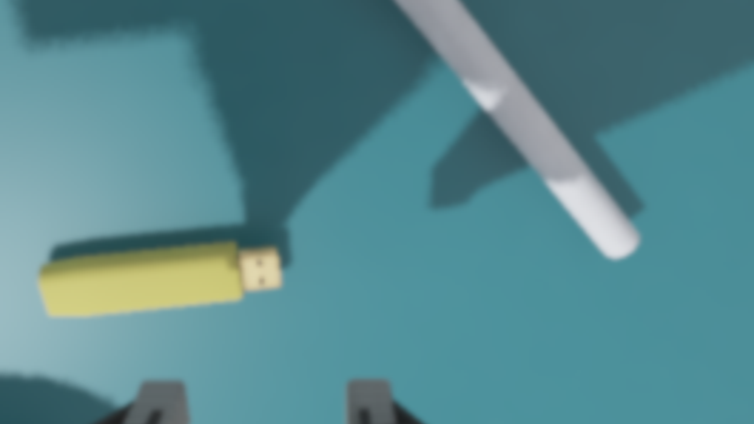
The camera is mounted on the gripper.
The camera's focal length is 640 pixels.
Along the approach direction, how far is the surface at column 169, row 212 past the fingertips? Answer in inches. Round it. 1 in
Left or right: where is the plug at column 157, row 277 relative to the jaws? Left
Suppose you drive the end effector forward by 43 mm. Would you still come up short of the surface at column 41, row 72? No
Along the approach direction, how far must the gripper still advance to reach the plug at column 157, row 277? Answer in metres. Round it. 0.02 m
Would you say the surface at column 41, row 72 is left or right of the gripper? Left
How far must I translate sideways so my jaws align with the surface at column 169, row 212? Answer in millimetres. Left: 18 mm
